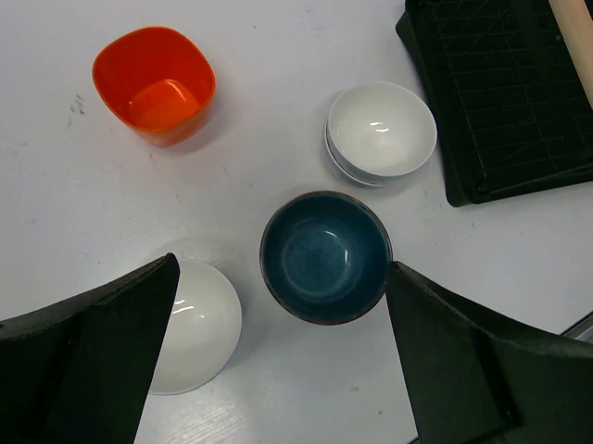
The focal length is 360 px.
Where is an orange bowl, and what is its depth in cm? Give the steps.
Pixel: (153, 78)
Endpoints: (120, 119), (194, 45)
Apparent size = sqrt((194 - 120)**2 + (119 - 45)**2) = 105 px
Physical size ~ 11.9 cm
Distance from the camera = focal length * physical size / apparent size = 360 * 11.9 / 105 = 40.8 cm
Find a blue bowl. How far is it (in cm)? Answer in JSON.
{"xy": [326, 247], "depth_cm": 43.4}
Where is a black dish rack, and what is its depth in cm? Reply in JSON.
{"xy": [510, 104], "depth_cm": 49.2}
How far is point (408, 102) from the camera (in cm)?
40.8
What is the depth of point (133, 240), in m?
0.407
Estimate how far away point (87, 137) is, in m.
0.419
